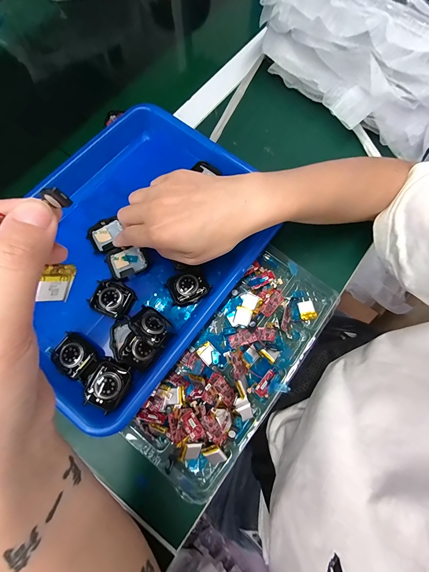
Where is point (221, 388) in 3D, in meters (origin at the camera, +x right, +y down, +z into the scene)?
(0.008, 0.104, 0.274)

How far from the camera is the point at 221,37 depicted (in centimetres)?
93.4

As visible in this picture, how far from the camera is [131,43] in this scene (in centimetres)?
94.2

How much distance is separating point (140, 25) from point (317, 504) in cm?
132.1

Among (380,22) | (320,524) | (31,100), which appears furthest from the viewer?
(31,100)

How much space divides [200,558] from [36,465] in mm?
754

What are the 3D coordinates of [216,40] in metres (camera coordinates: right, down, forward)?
(0.005, -0.853, 0.937)

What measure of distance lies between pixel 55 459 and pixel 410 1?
1.681ft

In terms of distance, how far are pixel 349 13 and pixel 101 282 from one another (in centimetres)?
42.4

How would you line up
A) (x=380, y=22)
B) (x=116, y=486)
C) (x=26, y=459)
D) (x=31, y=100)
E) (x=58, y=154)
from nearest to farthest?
1. (x=26, y=459)
2. (x=116, y=486)
3. (x=380, y=22)
4. (x=31, y=100)
5. (x=58, y=154)

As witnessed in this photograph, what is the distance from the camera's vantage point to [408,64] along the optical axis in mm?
316

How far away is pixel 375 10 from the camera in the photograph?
308 millimetres

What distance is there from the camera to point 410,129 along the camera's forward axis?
0.36m

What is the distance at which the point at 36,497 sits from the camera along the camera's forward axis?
0.12 meters

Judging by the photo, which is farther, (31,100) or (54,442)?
(31,100)

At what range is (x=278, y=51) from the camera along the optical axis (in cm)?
37.9

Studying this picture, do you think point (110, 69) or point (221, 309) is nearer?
point (221, 309)

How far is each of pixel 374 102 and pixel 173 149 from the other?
276mm

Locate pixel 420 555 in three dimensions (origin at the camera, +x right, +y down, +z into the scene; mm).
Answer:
(115, 150, 151)

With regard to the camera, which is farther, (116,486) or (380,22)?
(380,22)

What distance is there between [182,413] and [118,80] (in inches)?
47.76

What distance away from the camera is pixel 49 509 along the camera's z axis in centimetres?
12.7

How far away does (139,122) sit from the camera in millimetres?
353
